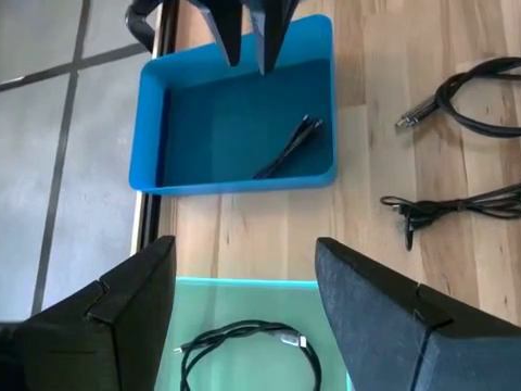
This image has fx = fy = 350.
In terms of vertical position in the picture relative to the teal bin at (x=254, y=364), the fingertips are further up.
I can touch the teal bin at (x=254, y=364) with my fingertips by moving 0.030 metres right, 0.250 metres down and 0.207 metres forward.
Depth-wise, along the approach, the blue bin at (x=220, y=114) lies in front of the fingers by 0.405 metres.
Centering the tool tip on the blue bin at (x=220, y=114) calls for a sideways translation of 0.007 metres left.
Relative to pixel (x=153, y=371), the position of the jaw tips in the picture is higher.
